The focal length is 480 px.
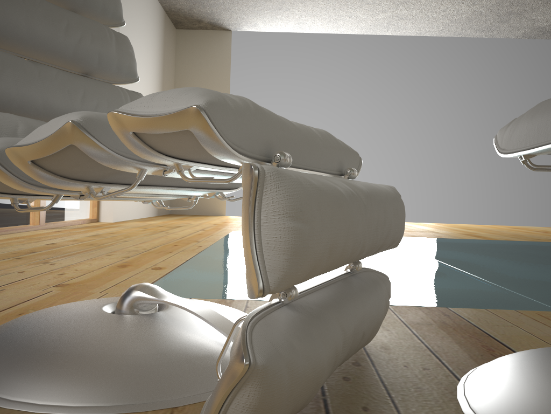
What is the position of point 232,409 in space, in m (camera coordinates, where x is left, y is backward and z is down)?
(0.04, -0.44, 0.20)

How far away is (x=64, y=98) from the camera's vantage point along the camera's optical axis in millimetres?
934

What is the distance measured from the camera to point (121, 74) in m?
1.16

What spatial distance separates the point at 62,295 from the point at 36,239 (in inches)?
60.2

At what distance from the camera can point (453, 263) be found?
2.12 meters

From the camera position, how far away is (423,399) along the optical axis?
0.65 meters

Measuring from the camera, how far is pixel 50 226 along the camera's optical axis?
334 centimetres

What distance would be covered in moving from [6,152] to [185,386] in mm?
373

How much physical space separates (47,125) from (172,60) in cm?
596

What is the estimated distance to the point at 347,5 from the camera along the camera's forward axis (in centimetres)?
536

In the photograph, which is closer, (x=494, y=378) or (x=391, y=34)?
(x=494, y=378)

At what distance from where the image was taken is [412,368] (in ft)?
2.54

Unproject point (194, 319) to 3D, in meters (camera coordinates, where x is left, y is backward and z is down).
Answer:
(0.14, -0.80, 0.21)

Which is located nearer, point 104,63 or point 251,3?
point 104,63

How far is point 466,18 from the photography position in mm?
5612

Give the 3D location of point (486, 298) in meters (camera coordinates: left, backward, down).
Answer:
(-0.60, -1.36, 0.30)

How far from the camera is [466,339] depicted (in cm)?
95

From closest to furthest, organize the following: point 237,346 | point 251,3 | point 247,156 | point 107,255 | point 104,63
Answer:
point 237,346 < point 247,156 < point 104,63 < point 107,255 < point 251,3

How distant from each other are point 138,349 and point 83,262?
1233mm

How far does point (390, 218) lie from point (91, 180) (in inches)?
17.3

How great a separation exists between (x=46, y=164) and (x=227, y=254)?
1642 millimetres

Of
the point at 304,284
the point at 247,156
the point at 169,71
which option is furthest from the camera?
the point at 169,71

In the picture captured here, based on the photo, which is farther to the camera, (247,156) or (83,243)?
(83,243)
